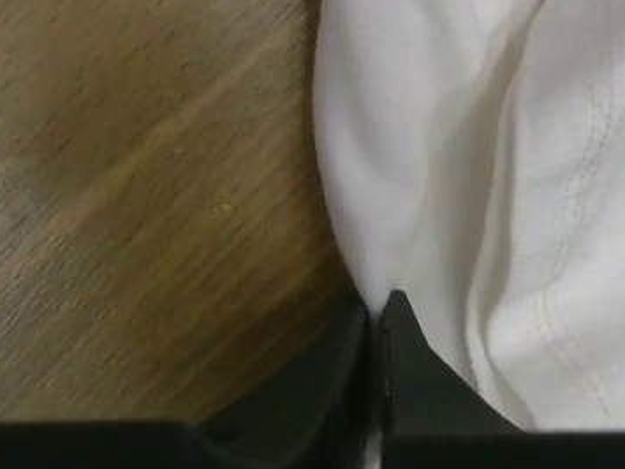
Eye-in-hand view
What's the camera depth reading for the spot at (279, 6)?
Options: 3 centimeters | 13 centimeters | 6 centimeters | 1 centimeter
13 centimeters
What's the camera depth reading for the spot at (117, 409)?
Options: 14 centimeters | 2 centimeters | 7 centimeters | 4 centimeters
14 centimeters
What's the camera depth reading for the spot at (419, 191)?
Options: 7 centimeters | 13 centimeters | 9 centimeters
13 centimeters
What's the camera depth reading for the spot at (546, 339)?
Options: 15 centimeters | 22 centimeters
15 centimeters
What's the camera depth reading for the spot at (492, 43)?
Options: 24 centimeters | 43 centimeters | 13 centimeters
13 centimeters
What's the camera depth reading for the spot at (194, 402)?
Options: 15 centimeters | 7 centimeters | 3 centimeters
15 centimeters
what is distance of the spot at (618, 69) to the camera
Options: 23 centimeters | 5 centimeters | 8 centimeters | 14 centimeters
14 centimeters
